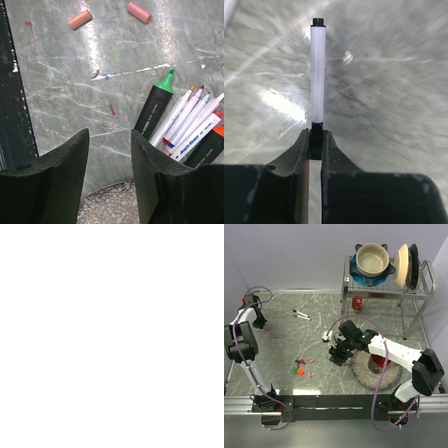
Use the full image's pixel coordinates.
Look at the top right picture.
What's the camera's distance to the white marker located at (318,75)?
Relative to the camera, the white marker located at (318,75) sits at a depth of 0.119 metres.

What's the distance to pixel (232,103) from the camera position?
In camera coordinates, pixel (232,103) has a depth of 0.181 metres.

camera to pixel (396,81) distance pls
Pixel (396,81) has a depth from the camera of 0.181 metres.

